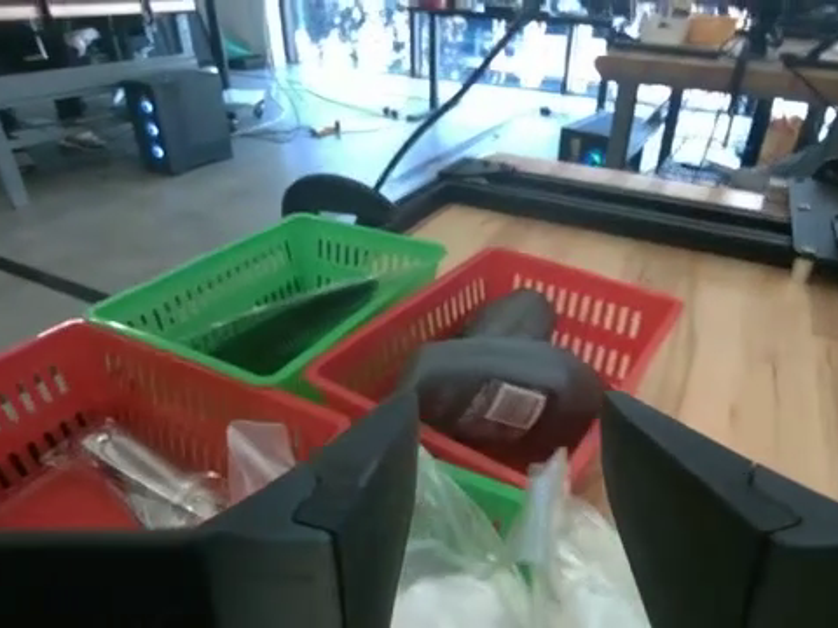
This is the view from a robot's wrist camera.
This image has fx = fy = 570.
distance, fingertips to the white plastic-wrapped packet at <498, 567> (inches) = 3
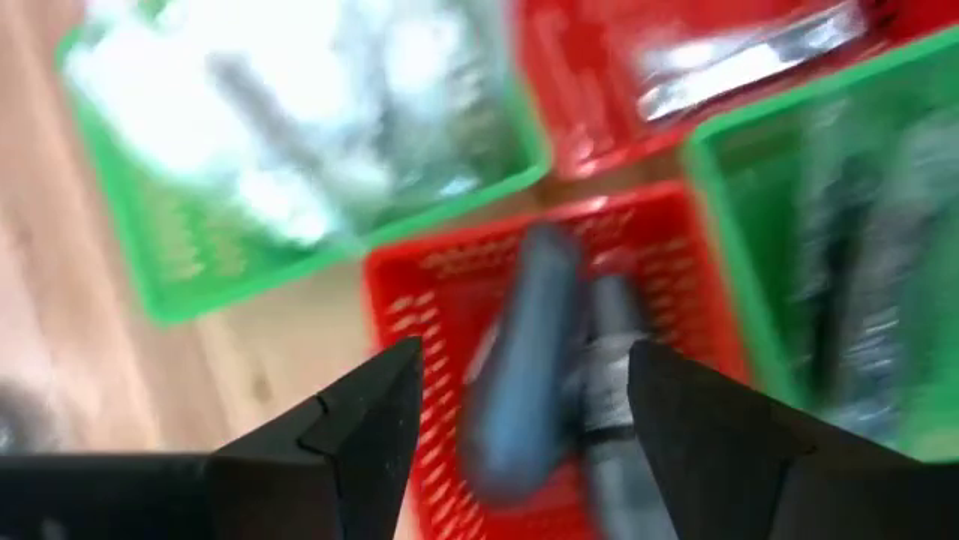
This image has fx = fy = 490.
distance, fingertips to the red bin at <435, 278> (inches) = 4
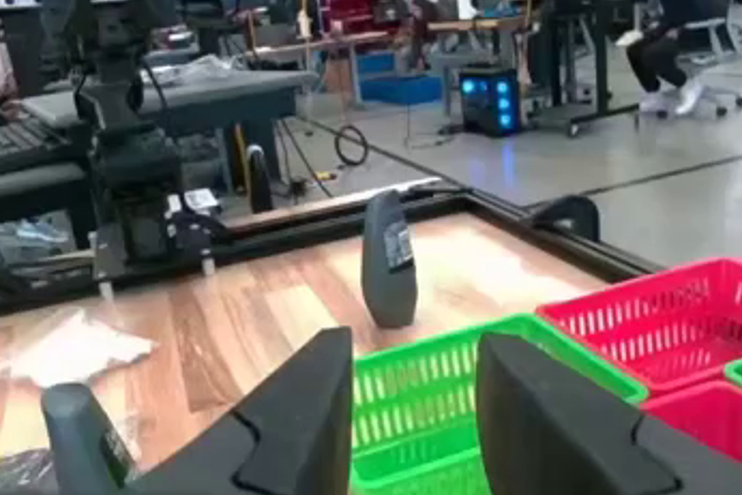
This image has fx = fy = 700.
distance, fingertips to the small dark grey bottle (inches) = 17
